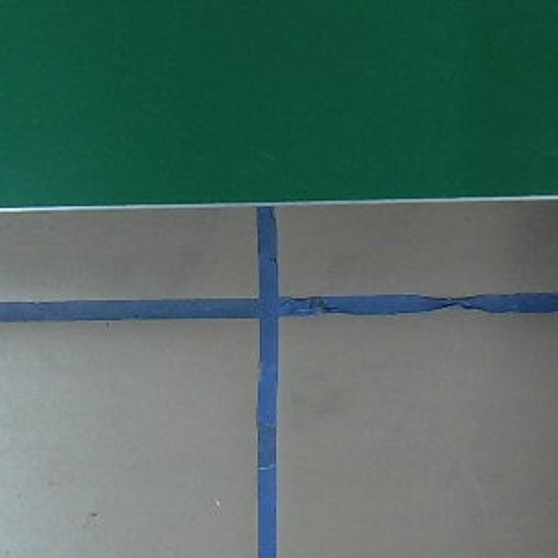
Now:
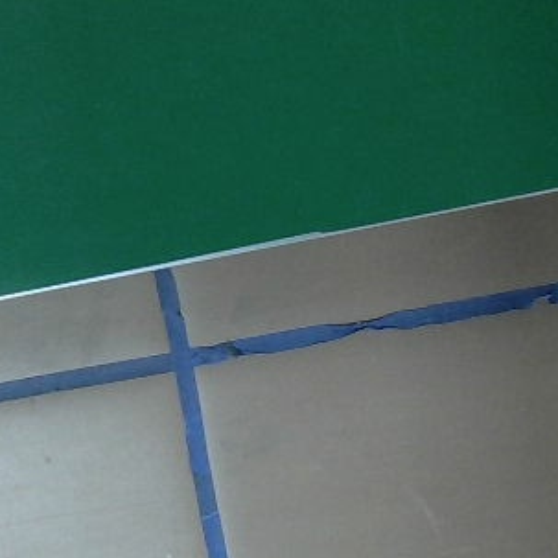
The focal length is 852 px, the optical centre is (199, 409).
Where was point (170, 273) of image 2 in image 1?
[272, 216]
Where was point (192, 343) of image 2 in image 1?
[282, 292]
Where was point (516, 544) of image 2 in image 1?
[555, 536]
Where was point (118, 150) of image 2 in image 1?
[281, 77]
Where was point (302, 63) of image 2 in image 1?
[478, 27]
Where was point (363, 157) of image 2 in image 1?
[518, 129]
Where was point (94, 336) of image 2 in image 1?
[185, 268]
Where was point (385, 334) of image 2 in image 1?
[472, 314]
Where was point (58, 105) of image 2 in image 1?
[228, 20]
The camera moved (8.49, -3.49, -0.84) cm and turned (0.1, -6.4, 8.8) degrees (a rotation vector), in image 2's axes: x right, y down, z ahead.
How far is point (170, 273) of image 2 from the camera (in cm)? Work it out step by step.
Match in image 1: (272, 216)
Lens distortion: small
Without the rotation = (272, 216) rotated by (-0.1, 6.4, -8.8) degrees = (338, 198)
Parallax in x = 338 − 170 = 168 px
Pixels from centre = 338 − 199 = 139 px
Depth = (focal length × move right − pixels from centre × move ahead) ÷ parallax = (852 × 8.49 − 139 × (-0.84)) ÷ 168 = (7233.48 − (-116.76)) ÷ 168 = 7350.24 ÷ 168 = 43.8 cm
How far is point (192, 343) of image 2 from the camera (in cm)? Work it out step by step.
Match in image 1: (282, 292)
Lens distortion: small
Without the rotation = (282, 292) rotated by (-0.1, 6.4, -8.8) degrees = (360, 273)
Parallax in x = 360 − 192 = 168 px
Pixels from centre = 360 − 199 = 161 px
Depth = (focal length × move right − pixels from centre × move ahead) ÷ parallax = (852 × 8.49 − 161 × (-0.84)) ÷ 168 = (7233.48 − (-135.24)) ÷ 168 = 7368.72 ÷ 168 = 43.9 cm
